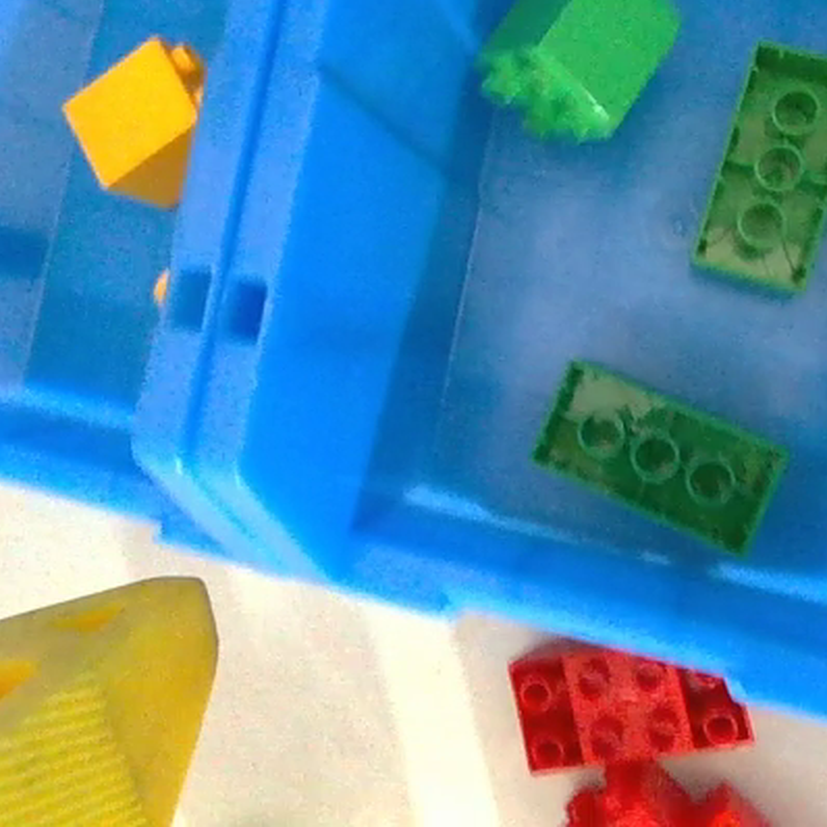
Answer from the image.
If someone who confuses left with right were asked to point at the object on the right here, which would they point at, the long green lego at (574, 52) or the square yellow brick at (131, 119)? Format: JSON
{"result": "the square yellow brick"}

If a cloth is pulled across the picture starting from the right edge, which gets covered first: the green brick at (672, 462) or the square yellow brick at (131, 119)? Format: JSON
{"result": "the green brick"}

